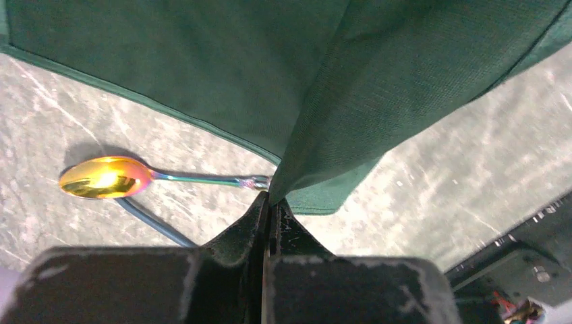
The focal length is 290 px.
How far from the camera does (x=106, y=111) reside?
0.225 m

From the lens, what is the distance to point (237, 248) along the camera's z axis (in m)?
0.079

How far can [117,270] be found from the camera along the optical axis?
0.033 metres

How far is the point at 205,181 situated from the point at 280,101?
99 mm

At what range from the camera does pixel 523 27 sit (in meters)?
0.152

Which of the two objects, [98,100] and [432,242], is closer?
[98,100]

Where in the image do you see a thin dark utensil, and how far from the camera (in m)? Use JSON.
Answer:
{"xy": [152, 223], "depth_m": 0.281}

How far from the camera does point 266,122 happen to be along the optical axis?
218 millimetres

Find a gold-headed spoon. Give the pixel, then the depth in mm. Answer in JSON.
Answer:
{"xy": [104, 177], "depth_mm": 233}

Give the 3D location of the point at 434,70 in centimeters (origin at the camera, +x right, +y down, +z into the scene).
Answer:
(8.1, -5.1, 15.8)

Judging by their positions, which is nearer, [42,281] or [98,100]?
[42,281]

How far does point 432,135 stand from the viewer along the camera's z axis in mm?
216

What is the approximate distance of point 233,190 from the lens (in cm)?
25.9

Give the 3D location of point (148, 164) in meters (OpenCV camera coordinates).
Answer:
(-0.118, 0.000, 0.250)

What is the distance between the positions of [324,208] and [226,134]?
0.351ft

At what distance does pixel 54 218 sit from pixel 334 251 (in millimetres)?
291

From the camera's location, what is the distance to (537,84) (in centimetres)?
19.0

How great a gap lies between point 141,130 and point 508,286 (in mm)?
380

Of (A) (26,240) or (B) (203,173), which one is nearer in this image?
(B) (203,173)
